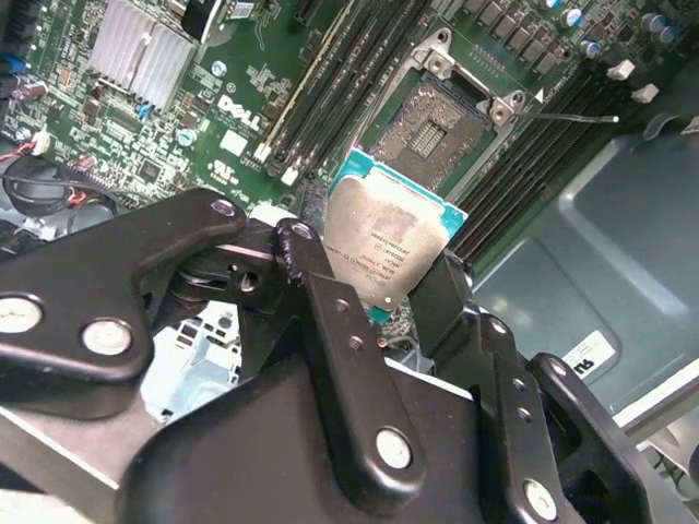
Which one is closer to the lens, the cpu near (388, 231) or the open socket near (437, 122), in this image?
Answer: Pretty sure it's the cpu.
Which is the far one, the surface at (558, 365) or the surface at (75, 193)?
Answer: I think the surface at (75, 193).
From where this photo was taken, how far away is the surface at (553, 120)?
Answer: 25.6 centimeters, roughly.
